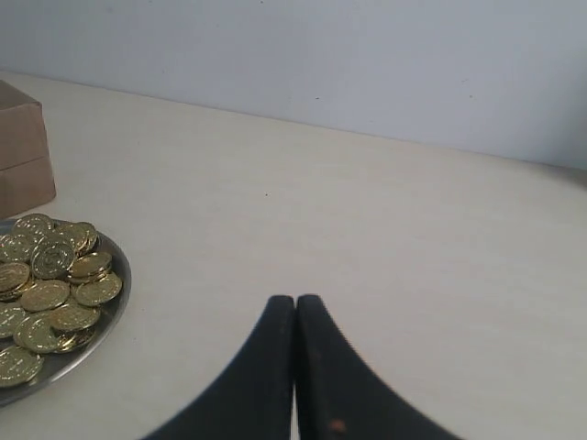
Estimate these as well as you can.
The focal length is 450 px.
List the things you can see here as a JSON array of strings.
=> ["gold-coloured coins", "round grey plate", "brown box-like object", "pale tabletop", "dark gripper"]
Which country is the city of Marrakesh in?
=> Marrakesh is in Morocco.
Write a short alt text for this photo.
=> A round grey plate piled with gold-coloured coins sits at the left of a pale tabletop.
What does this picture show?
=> It shows a mostly empty pale table with a plate of gold-coloured coins and a brown box-like object on the left, and a dark gripper reaching in from the bottom.
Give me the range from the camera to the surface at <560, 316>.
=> 37.5 cm or so.
